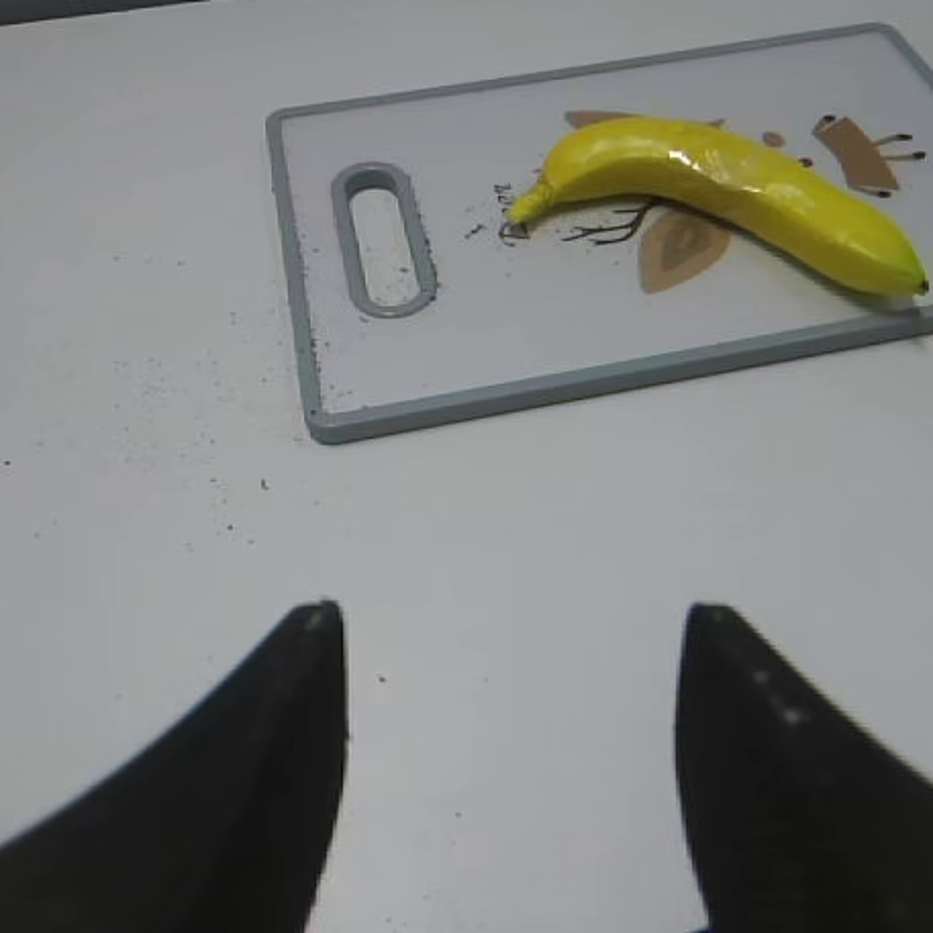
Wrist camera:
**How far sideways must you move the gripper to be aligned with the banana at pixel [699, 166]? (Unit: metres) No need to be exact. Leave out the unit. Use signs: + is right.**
0.09

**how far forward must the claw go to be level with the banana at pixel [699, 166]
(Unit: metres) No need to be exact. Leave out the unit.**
0.36

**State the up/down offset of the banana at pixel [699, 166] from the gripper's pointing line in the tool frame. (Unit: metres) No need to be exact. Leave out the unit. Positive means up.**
0.02

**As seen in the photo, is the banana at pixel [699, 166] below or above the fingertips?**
above

